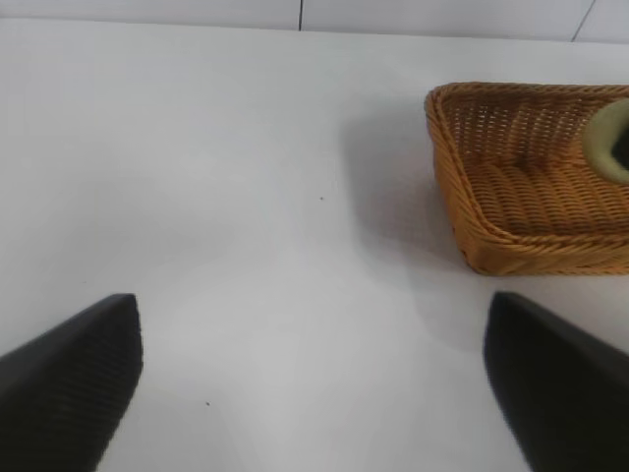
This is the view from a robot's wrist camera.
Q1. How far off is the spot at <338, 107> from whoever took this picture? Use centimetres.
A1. around 57.1cm

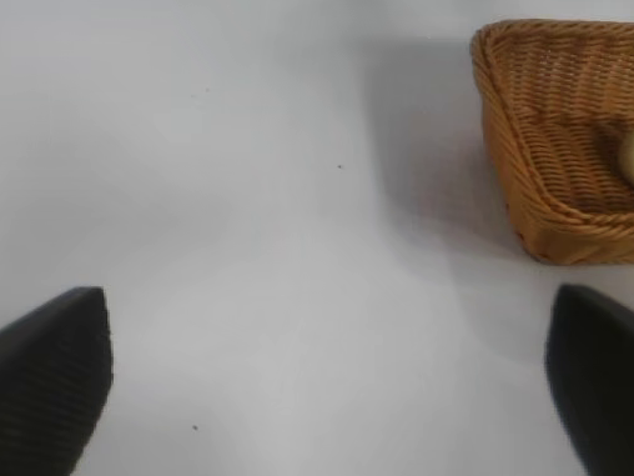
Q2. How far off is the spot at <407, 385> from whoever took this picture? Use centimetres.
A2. around 38.2cm

